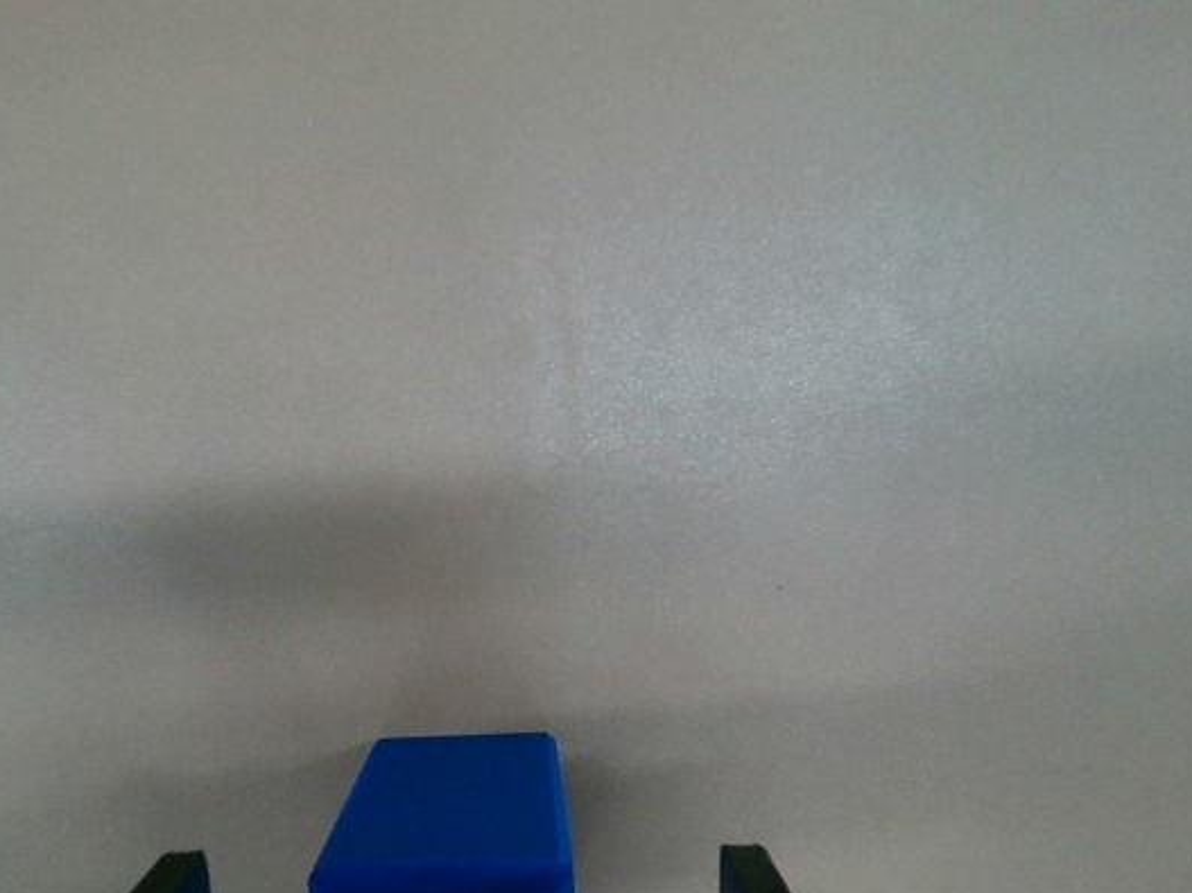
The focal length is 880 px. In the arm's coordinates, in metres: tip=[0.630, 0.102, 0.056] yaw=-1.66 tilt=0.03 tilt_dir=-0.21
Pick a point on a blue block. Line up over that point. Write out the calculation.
Blue block: pixel (439, 887)
Where the gripper would land: (473, 843)
Gap right in the image ≈ -0.005 m
Gap up in the image ≈ -0.003 m
Image right, in the arm's axes = (cos(yaw), sin(yaw)) = (cos(-1.66), sin(-1.66)) = (-0.089, -0.996)
Image up, in the arm's axes = (-sin(yaw), cos(yaw)) = (0.996, -0.089)
Move = gap right × image right + gap up × image up = -0.005 × (-0.089, -0.996) + (-0.003) × (0.996, -0.089) = (-0.003, 0.005) m
Target = tip + move = (0.630, 0.102) + (-0.003, 0.005) = (0.627, 0.107) m
Distance to move = √((-0.003)² + 0.005²) = 0.006 m
Already lined up (within 0.02 m)? 0.006 < 0.02, so yes
